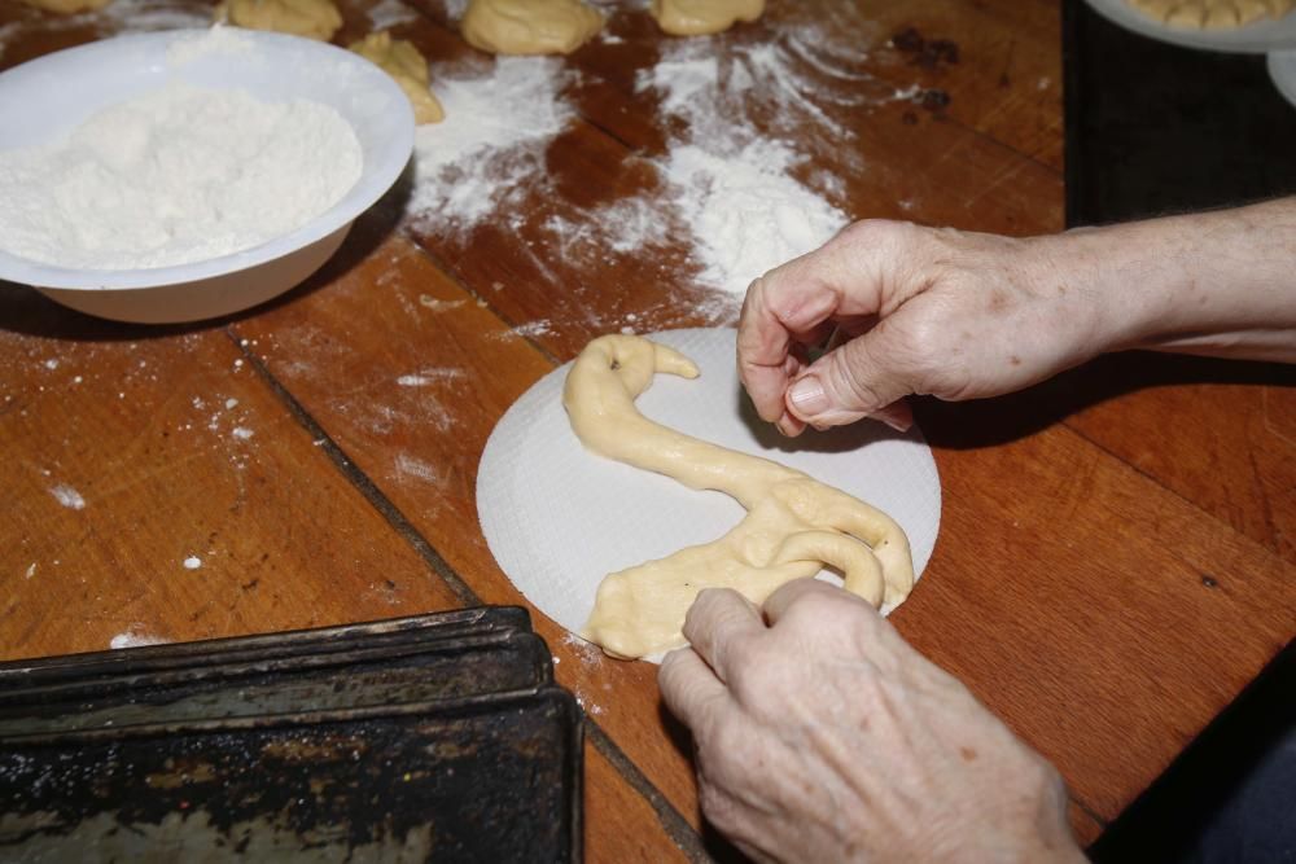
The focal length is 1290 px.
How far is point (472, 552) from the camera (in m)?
0.435
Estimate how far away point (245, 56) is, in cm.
54.5
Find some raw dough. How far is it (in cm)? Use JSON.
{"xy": [757, 483], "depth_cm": 44.3}
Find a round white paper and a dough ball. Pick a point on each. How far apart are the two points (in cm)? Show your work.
Round white paper: pixel (652, 512), depth ≈ 44.7 cm
Dough ball: pixel (403, 71), depth ≈ 59.3 cm
Gap across the image ≈ 22.5 cm
Depth gap = 59.3 − 44.7 = 14.6 cm
Distance = √(gap across the image² + depth gap²) = √(22.5² + 14.6²) = 26.8 cm
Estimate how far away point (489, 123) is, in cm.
59.8
